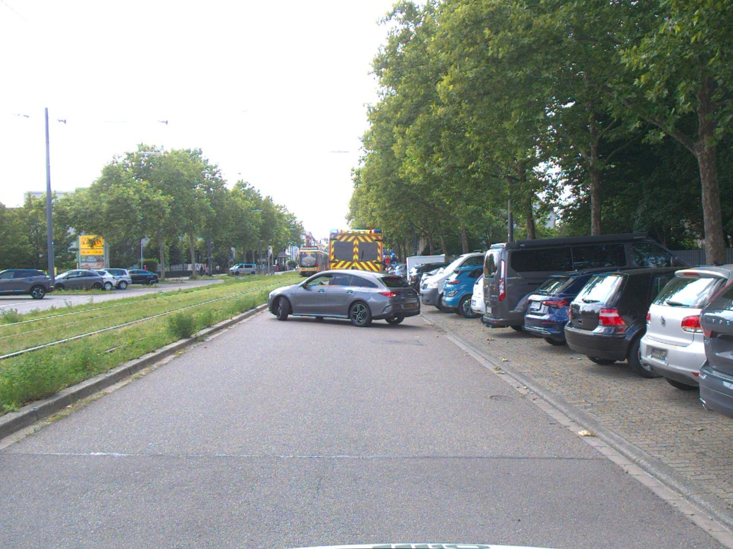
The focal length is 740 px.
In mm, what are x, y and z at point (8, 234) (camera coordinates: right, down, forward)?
(-25872, -2757, 54472)

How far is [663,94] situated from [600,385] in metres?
6.89

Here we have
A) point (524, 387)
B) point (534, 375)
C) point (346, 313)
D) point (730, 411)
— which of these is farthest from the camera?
point (346, 313)

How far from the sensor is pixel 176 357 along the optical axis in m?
12.4

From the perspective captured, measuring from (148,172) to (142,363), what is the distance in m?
66.8

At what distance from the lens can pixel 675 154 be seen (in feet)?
87.5

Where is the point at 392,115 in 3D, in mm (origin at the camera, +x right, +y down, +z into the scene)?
(764, -4405, 21437)

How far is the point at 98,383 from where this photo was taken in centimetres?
916

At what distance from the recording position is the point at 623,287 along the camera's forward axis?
33.2ft

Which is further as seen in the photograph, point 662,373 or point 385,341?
point 385,341

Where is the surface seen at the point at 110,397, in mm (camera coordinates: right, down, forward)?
(-2956, 1356, 8674)

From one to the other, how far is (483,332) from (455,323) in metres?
2.88

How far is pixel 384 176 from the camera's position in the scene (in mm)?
57559

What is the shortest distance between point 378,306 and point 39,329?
27.0 feet

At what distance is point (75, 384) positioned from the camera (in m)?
8.88

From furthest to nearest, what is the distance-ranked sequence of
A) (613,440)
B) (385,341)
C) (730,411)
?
1. (385,341)
2. (613,440)
3. (730,411)

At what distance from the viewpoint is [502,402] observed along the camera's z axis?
875 cm

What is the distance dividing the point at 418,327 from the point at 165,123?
29.8ft

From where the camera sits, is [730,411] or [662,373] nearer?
[730,411]

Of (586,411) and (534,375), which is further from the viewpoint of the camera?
(534,375)

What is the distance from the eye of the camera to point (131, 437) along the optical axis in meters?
6.68

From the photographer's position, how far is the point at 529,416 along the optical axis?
7815 mm

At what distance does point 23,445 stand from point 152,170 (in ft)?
232
